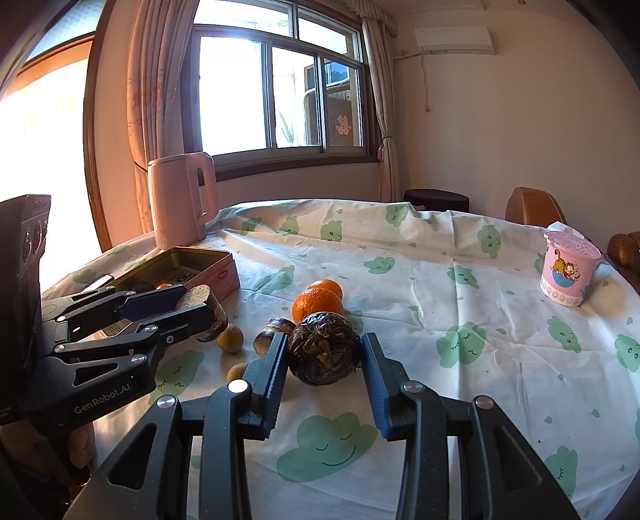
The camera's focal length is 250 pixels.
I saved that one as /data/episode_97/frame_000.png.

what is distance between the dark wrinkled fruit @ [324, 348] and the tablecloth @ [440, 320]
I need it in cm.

17.9cm.

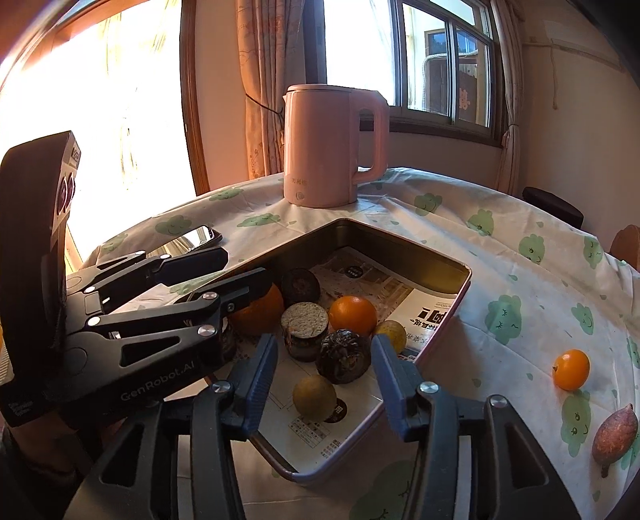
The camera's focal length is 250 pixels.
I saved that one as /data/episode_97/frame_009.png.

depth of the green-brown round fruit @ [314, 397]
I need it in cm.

12.1cm.

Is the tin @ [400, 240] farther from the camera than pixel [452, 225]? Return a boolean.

False

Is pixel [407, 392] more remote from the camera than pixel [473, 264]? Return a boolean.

False

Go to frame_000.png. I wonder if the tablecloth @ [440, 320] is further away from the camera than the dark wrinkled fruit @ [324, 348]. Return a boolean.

True

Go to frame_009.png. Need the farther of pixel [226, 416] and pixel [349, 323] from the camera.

Pixel [349, 323].

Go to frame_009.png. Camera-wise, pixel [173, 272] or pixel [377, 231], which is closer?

Pixel [173, 272].

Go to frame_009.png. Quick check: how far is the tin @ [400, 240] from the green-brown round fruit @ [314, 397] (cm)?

16.2cm.

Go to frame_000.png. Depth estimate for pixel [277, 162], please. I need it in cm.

144.6cm.

